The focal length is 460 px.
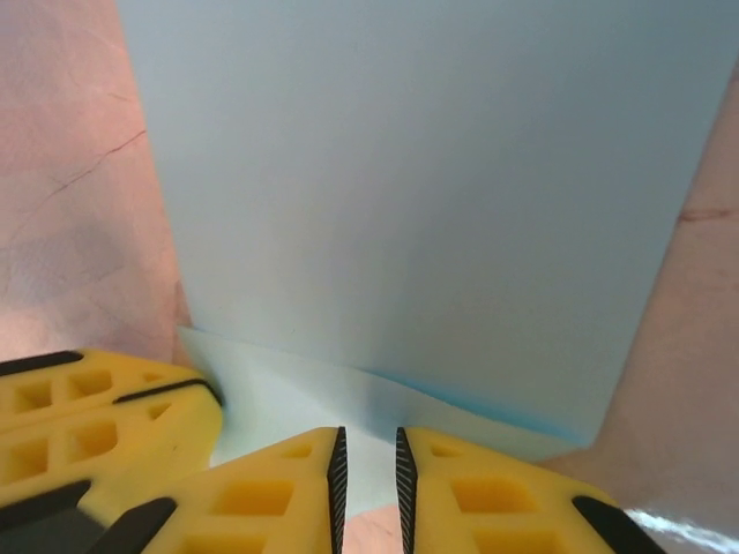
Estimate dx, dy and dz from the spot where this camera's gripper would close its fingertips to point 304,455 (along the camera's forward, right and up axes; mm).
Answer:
(-15, -12, 5)

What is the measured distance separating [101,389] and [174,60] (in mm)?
88

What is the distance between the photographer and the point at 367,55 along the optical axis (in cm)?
6.9

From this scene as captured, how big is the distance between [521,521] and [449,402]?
30 millimetres

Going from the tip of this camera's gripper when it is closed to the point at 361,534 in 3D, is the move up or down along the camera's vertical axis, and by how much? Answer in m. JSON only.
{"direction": "down", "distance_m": 0.033}

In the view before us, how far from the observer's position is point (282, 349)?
10.7 cm

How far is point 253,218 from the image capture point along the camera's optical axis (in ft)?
0.312

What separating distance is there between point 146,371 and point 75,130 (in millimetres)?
66

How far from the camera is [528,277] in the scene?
0.226ft

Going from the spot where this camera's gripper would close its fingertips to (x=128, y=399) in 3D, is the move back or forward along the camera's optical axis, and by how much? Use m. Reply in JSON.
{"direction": "forward", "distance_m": 0.020}

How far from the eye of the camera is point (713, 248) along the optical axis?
5.5cm

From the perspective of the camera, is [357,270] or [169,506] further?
[357,270]

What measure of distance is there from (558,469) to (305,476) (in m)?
0.045

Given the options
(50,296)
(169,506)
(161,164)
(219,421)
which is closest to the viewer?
(169,506)

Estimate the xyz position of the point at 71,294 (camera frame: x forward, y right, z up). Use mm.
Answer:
(157, -103, -6)

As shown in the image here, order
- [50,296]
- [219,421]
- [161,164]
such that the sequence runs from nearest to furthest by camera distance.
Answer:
[161,164] → [219,421] → [50,296]

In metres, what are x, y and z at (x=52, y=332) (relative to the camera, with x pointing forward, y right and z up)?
(0.181, -0.125, -0.022)

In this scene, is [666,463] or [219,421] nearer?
[666,463]

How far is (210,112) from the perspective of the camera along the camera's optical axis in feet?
0.296

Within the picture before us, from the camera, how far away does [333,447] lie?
79mm

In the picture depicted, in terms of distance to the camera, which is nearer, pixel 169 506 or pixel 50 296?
pixel 169 506

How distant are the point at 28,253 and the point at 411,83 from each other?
163 mm

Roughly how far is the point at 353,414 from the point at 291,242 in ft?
0.135

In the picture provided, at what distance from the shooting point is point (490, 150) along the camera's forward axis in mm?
65

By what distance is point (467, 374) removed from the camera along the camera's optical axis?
8.2 centimetres

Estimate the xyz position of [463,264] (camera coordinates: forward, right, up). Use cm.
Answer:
(7.4, 1.6, 0.2)

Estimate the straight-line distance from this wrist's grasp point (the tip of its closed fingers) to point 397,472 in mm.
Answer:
7
